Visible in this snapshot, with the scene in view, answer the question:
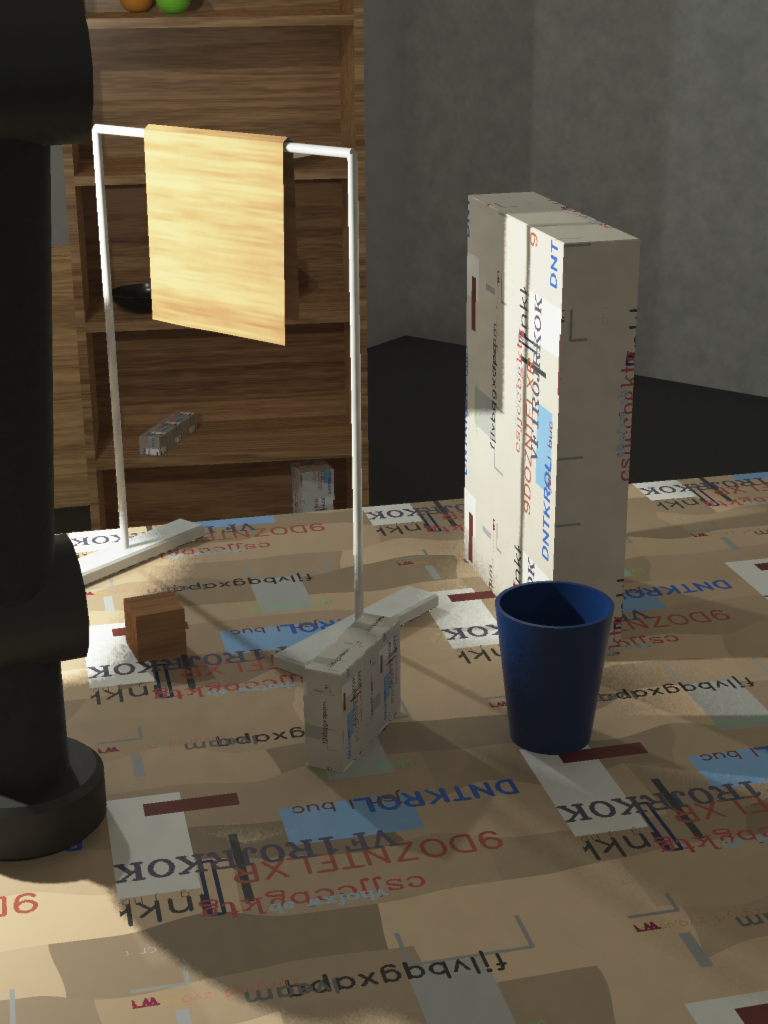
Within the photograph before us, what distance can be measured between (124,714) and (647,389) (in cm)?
365.4

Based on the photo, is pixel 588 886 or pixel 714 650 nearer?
pixel 588 886

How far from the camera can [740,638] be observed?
1179mm

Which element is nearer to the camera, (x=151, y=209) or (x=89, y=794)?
(x=89, y=794)

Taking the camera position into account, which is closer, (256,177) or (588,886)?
(588,886)

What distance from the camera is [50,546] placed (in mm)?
863

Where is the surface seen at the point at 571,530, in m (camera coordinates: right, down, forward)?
(0.132, 0.013, 1.109)

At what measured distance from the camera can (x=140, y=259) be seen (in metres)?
3.172

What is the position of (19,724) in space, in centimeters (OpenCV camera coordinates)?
(-20.6, 12.0, 89.3)

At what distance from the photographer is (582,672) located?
99.1 centimetres

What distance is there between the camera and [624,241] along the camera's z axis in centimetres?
104.6

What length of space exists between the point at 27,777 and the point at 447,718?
294mm

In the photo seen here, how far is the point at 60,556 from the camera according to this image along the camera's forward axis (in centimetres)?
88.3

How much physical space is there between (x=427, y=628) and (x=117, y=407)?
0.316 metres

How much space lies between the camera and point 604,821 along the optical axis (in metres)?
0.939

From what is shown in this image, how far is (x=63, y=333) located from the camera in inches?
138.63

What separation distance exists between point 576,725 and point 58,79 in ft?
1.734
